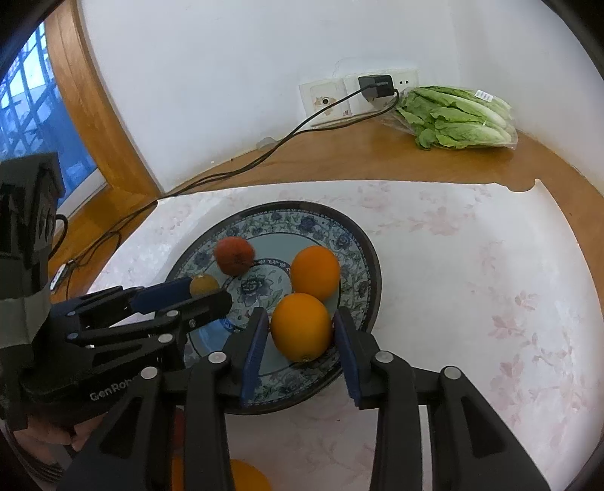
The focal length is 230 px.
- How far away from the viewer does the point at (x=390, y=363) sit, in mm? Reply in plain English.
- The point at (x=390, y=363) sits 70 mm from the camera.
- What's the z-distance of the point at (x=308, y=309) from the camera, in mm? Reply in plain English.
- The estimated depth of the point at (x=308, y=309) from the camera is 115 mm.
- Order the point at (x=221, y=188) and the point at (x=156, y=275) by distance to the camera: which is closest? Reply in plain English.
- Comparing how far the point at (x=221, y=188) and the point at (x=156, y=275) are from the camera, the nearer is the point at (x=156, y=275).
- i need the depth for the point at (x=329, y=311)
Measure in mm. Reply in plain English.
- The range from the camera to the point at (x=329, y=311) is 142 mm.
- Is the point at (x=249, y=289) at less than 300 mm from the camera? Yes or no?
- yes
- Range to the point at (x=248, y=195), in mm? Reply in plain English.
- The z-distance from the camera to the point at (x=248, y=195) is 291 mm.
